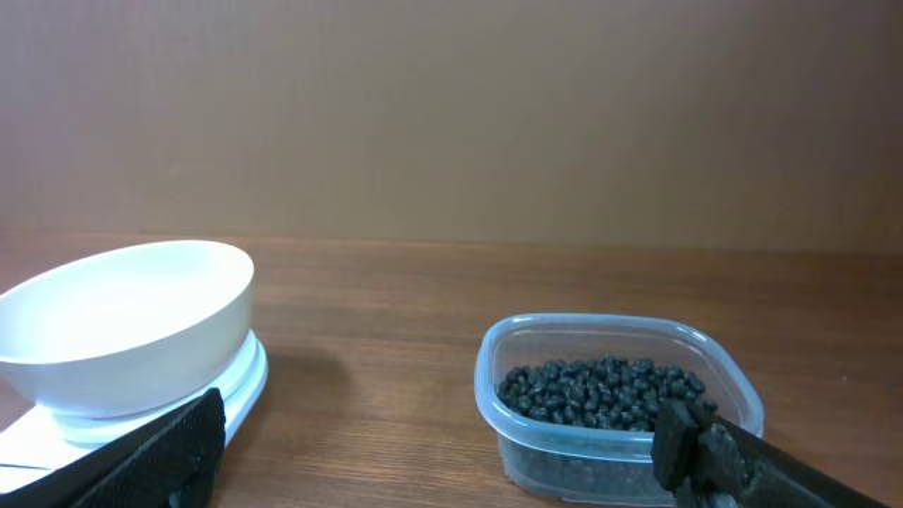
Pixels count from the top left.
gripper has to go right for the bowl at column 127, row 323? Reply YES or NO.
Answer: NO
By how much should the gripper move forward to bring its tips level with the bowl at column 127, row 323? Use a full sentence.
Answer: The bowl at column 127, row 323 lies ahead of the gripper tips, along the gripper axis, by 246 millimetres.
